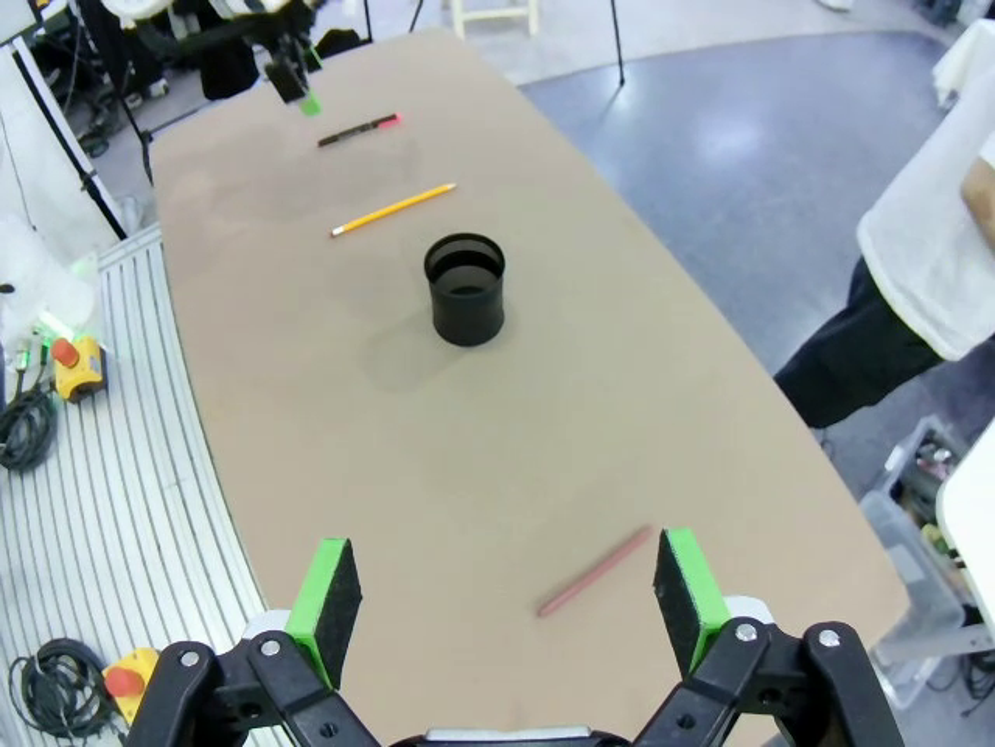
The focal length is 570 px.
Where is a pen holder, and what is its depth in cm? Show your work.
Pixel: (464, 263)
Edge pixels: (464, 234), (464, 346)
Apparent span = 346 − 234 = 112 px
Real span ≈ 12.2 cm
Depth = focal length × real span / apparent span = 570 × 12.2 / 112 = 62.1 cm
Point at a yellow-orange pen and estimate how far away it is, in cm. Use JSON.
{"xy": [446, 187], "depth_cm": 73.3}
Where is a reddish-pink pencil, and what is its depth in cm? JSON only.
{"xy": [627, 548], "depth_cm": 52.7}
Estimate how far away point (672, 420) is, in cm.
59.0
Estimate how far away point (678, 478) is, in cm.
56.2
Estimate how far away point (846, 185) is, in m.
2.107
